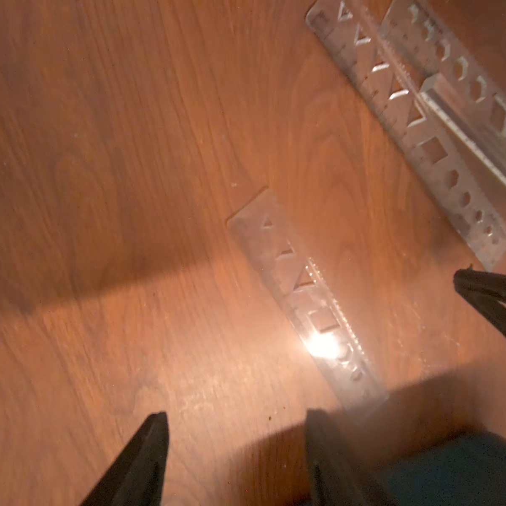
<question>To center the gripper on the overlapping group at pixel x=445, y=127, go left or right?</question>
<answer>The answer is right.</answer>
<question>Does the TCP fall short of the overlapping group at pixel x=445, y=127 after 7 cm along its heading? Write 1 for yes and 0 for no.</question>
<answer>1</answer>
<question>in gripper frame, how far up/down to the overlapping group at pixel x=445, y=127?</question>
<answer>Move the gripper 7.5 cm up.</answer>
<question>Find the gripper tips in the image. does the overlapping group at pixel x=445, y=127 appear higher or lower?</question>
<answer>The overlapping group at pixel x=445, y=127 is higher in the image.</answer>
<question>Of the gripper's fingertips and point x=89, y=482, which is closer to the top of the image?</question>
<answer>The gripper's fingertips are closer to the top edge than point x=89, y=482.</answer>
